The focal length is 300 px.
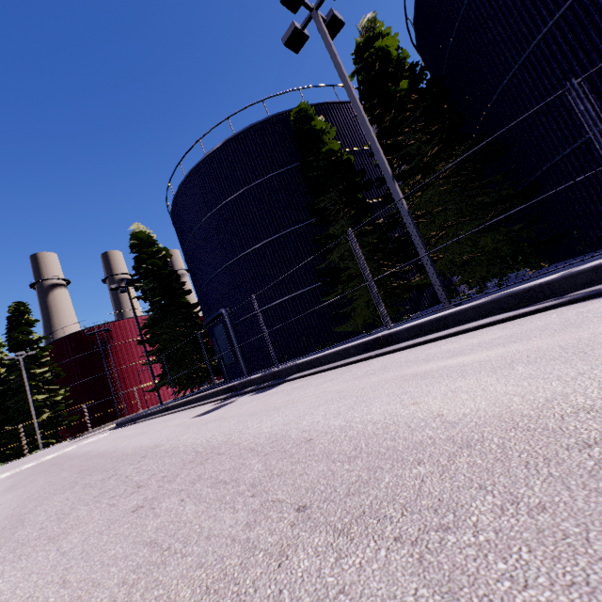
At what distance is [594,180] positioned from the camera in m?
8.30

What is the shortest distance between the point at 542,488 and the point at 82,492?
3693 mm

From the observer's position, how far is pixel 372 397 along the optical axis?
91.1 inches

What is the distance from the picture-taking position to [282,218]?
49.9ft

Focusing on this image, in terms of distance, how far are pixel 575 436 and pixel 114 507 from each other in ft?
8.30

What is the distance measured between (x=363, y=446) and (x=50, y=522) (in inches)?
97.8

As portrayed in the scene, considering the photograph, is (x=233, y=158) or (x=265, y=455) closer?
(x=265, y=455)

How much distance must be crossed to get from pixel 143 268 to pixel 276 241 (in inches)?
518

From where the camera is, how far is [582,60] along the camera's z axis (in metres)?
7.68

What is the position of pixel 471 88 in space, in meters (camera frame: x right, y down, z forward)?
(6.44, -8.00, 11.36)

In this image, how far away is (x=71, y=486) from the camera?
341 cm

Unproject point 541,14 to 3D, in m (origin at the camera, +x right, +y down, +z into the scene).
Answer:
(6.51, -7.76, 8.16)

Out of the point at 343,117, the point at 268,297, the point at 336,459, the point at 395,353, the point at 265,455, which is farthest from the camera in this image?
the point at 343,117

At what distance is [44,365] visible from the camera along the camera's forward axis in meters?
36.2

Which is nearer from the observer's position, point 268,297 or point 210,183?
point 268,297

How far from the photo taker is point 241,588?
2.67ft

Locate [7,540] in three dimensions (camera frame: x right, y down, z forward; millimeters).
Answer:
(-2126, 1737, 2184)

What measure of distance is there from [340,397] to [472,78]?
540 inches

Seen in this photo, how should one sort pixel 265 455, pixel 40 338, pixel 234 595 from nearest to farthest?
pixel 234 595 → pixel 265 455 → pixel 40 338

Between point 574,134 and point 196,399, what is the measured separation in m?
13.6

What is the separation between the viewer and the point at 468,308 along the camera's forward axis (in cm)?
396

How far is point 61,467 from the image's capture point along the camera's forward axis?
20.5ft

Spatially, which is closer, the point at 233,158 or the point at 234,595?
the point at 234,595
